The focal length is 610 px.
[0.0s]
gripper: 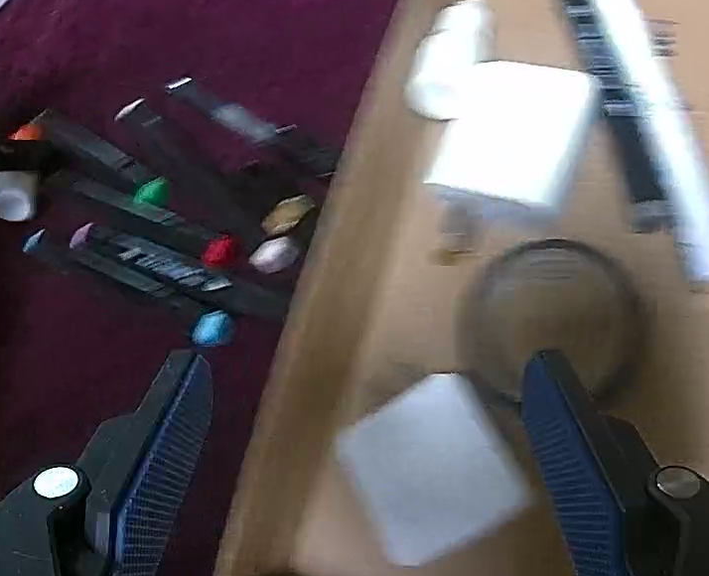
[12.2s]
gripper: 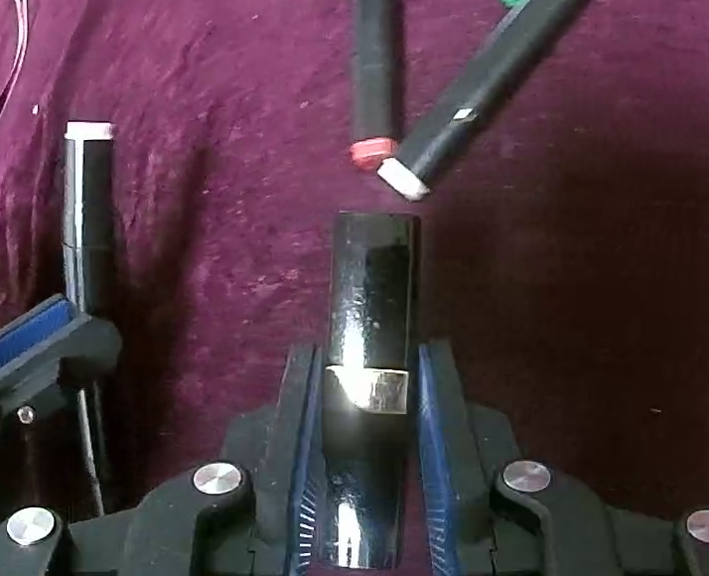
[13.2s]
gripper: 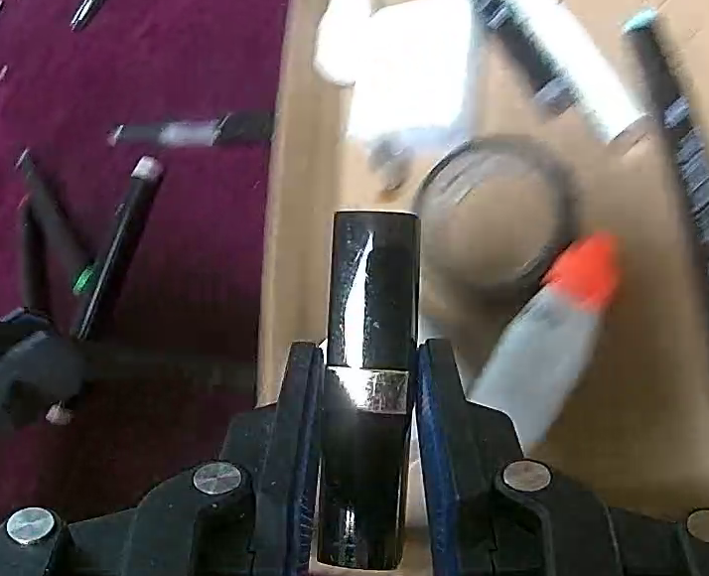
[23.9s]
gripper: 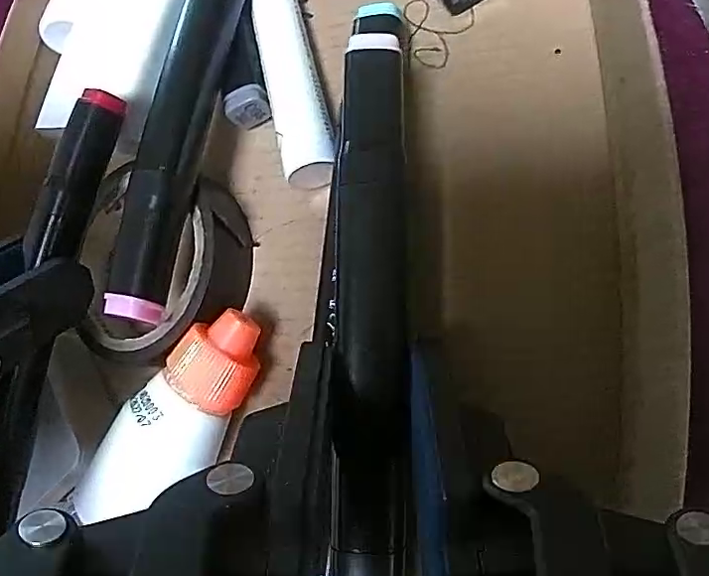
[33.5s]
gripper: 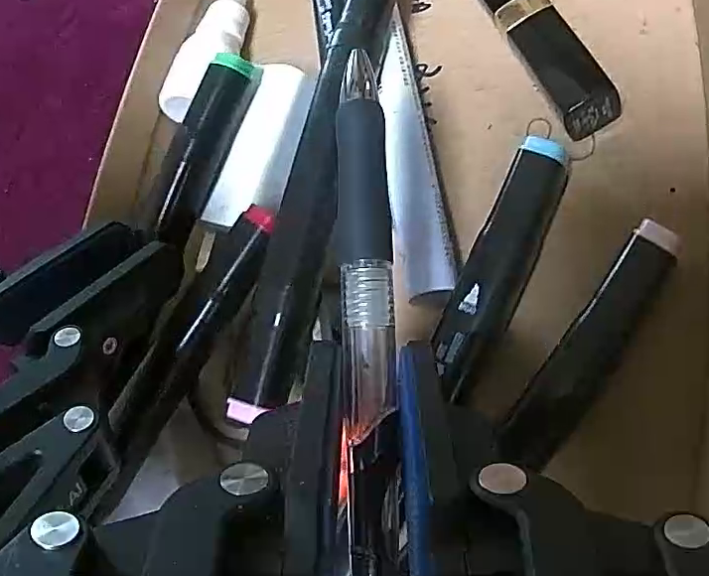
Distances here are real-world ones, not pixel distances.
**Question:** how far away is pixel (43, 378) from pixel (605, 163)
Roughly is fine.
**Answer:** about 15cm

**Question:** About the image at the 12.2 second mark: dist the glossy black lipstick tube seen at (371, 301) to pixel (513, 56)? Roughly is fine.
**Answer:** about 9cm

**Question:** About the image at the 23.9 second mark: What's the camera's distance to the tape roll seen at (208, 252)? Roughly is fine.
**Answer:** about 15cm

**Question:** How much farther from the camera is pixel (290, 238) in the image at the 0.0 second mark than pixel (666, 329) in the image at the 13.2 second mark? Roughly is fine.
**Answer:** 7cm

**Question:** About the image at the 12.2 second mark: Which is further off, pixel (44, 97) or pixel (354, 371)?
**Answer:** pixel (44, 97)

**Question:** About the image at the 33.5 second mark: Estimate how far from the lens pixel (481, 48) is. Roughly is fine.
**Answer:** about 18cm

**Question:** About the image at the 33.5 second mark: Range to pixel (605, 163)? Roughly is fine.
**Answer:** about 16cm

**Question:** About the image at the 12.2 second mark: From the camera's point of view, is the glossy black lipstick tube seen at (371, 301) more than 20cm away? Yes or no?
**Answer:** no

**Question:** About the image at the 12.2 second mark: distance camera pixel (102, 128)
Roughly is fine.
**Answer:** about 17cm

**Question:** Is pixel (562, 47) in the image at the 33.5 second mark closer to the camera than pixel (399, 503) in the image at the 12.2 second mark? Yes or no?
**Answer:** no

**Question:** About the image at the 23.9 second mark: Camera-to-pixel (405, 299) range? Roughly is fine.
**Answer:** about 13cm

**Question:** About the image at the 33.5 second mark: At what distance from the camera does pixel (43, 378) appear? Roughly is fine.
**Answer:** about 13cm

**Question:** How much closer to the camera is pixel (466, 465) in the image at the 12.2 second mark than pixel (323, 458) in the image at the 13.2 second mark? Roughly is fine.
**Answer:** 3cm

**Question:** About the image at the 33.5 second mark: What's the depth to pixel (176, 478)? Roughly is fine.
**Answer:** about 18cm

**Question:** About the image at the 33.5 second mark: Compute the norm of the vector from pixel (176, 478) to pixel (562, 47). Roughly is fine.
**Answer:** about 17cm

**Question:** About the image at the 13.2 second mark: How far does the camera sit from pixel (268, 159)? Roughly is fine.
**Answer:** about 29cm

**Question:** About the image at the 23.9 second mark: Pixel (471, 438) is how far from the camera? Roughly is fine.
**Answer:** about 9cm

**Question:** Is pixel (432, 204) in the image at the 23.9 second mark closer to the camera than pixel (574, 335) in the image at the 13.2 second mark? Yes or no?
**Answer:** yes

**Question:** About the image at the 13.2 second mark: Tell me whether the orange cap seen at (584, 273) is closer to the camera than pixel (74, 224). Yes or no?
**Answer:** yes

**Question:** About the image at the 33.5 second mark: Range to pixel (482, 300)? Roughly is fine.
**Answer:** about 15cm

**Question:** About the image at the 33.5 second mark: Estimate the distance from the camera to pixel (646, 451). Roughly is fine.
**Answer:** about 14cm

